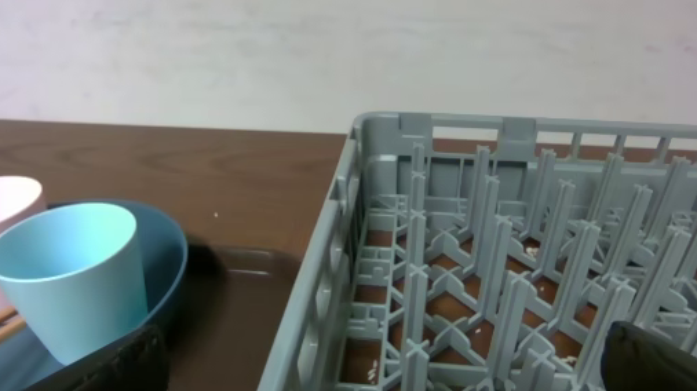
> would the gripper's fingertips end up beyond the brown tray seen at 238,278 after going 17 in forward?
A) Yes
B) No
A)
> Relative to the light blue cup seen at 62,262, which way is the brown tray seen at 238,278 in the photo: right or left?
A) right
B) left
A)
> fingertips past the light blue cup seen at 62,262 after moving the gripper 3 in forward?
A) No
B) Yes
A)
